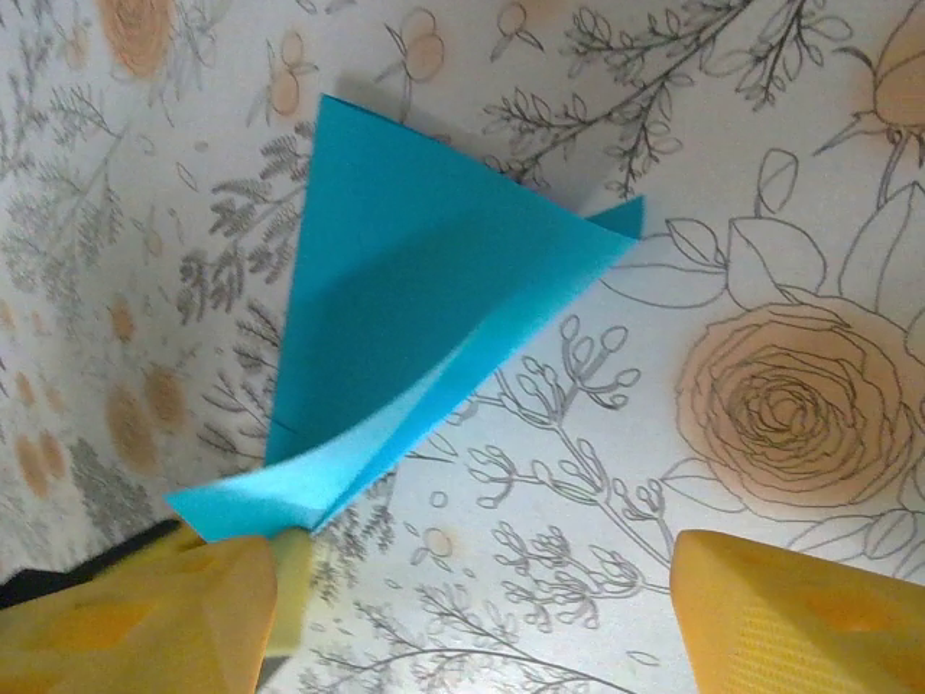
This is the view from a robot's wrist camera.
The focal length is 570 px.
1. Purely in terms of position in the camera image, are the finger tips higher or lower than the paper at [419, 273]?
Lower
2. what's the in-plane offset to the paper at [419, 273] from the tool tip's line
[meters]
Left: 0.012 meters and up: 0.030 meters
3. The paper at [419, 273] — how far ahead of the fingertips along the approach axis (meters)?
0.062 meters
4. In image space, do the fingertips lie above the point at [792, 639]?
Yes
